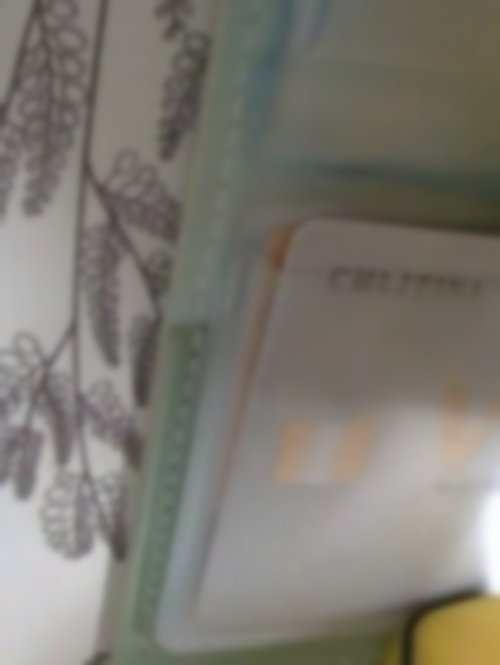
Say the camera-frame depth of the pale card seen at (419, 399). Approximately 97 mm
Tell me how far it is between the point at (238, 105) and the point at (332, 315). Approximately 24 mm
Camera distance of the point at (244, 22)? Approximately 73 mm
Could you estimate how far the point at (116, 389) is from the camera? Approximately 88 mm
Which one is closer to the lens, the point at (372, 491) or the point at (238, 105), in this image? The point at (238, 105)
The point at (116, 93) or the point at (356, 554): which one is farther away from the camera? The point at (356, 554)
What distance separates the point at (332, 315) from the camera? Approximately 87 mm
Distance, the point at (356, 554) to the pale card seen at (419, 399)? Approximately 25 mm
